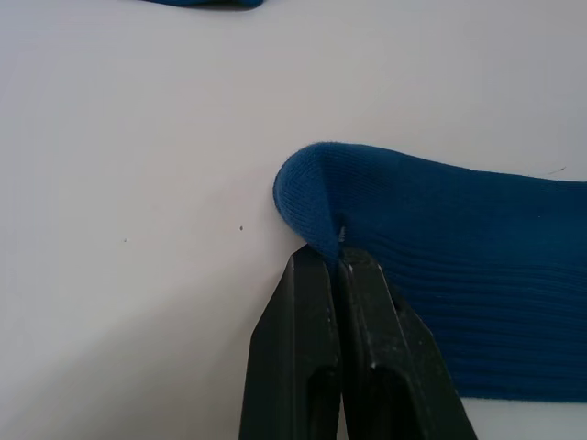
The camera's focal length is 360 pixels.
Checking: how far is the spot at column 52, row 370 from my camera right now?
About 0.081 meters.

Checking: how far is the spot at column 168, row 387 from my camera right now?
About 0.082 meters.

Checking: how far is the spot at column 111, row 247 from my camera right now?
About 0.097 meters.

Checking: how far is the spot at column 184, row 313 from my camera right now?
About 0.089 meters.

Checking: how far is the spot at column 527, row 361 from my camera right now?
About 0.092 meters.

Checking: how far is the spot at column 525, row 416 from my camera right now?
About 0.087 meters.

